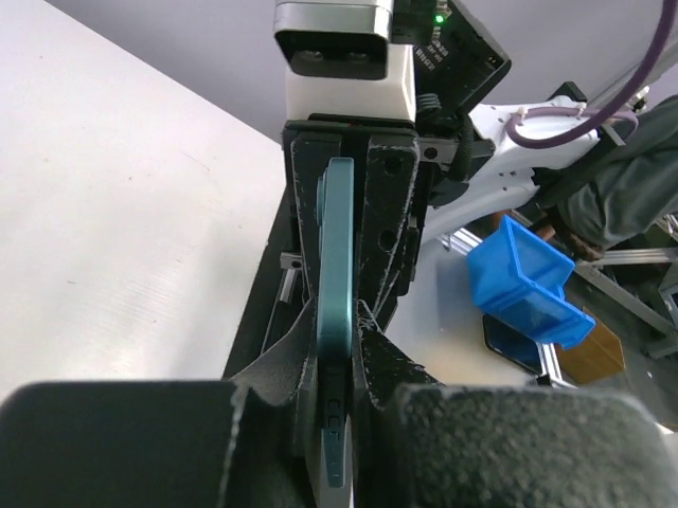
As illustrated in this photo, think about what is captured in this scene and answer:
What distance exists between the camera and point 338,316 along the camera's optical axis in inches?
3.90

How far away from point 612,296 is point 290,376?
3.92m

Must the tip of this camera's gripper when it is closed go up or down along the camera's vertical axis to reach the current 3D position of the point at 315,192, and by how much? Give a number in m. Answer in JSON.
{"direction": "up", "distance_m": 0.048}

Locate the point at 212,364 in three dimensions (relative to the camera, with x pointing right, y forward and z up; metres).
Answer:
(-0.133, 0.428, -0.107)

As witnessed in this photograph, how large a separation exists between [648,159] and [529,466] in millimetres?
1800

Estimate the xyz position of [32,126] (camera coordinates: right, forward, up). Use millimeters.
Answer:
(-341, 453, 148)

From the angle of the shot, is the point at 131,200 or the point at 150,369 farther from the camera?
the point at 131,200

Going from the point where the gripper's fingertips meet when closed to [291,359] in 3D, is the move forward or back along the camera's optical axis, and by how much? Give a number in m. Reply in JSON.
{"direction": "back", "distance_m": 0.059}

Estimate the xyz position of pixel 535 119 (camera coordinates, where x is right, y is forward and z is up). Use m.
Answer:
(0.185, 0.394, 0.135)

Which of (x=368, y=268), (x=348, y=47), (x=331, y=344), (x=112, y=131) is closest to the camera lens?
(x=331, y=344)

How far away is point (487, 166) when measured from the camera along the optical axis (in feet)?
1.22

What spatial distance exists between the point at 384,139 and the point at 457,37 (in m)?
0.09

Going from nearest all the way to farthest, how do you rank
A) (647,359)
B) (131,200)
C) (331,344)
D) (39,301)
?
(331,344) < (39,301) < (131,200) < (647,359)

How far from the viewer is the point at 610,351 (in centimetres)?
247.3

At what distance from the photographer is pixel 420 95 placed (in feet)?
0.78

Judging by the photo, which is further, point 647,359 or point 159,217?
point 647,359

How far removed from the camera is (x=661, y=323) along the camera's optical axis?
3.38 m

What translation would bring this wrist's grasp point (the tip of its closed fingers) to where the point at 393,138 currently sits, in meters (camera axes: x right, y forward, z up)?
(0.024, 0.028, 0.069)

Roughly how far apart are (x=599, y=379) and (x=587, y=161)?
269.7cm

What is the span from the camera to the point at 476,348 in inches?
27.34

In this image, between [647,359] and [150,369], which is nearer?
[150,369]

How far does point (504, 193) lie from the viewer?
0.47 m

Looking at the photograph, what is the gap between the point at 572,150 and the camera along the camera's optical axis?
1.368 ft

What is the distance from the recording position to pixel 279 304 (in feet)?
1.69

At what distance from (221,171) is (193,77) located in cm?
20.5

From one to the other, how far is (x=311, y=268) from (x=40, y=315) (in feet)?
1.00

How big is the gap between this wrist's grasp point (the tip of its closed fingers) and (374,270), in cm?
4.3
